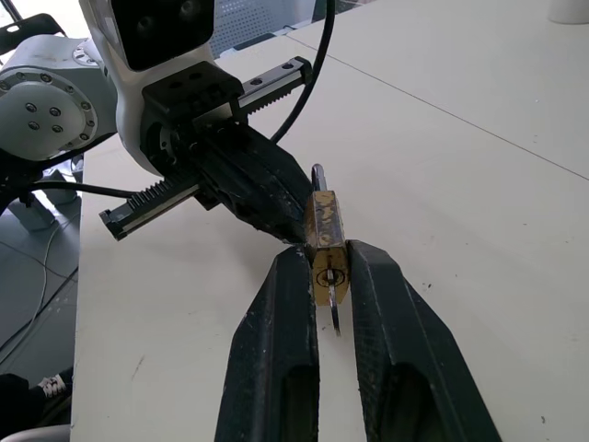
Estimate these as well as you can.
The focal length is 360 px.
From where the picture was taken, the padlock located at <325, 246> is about 9.6 centimeters away.
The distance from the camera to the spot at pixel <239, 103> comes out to 16.4 centimeters.
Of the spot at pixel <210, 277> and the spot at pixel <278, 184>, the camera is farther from the spot at pixel <210, 277>.
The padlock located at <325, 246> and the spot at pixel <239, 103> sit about 9.7 centimeters from each other.
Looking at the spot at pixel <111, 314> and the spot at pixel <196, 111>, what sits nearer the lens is the spot at pixel <196, 111>.
